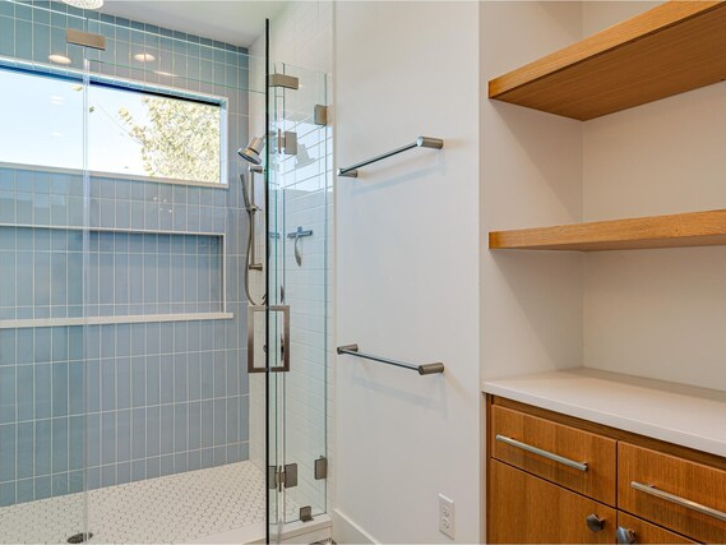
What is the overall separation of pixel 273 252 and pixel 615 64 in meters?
1.45

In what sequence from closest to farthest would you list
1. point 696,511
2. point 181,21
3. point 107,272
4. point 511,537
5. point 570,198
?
point 696,511 → point 511,537 → point 570,198 → point 107,272 → point 181,21

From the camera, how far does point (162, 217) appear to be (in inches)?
95.2

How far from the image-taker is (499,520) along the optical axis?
4.18ft

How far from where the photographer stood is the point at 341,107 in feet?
6.71

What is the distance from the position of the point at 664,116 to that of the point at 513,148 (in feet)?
1.30

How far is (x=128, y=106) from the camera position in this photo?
223cm

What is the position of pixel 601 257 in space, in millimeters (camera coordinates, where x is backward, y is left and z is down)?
(-1439, -733, -47)

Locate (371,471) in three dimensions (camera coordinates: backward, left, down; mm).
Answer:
(-1809, -35, 759)

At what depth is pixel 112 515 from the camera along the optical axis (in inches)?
86.0

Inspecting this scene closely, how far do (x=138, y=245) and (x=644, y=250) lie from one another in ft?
7.23

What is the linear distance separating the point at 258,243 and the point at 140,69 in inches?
36.1

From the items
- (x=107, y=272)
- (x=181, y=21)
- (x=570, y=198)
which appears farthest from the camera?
(x=181, y=21)

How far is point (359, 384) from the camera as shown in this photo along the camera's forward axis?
189 cm

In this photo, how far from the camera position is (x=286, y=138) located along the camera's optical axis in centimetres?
207

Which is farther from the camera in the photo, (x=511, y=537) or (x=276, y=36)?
(x=276, y=36)

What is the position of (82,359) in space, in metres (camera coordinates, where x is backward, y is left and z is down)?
(-1.99, 1.16, 0.36)

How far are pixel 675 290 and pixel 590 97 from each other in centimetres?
57

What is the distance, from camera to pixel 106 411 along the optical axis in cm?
234

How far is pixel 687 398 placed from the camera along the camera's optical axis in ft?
3.53

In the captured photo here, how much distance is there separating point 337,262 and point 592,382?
3.71 ft

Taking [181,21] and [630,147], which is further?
[181,21]

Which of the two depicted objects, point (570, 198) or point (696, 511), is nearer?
point (696, 511)
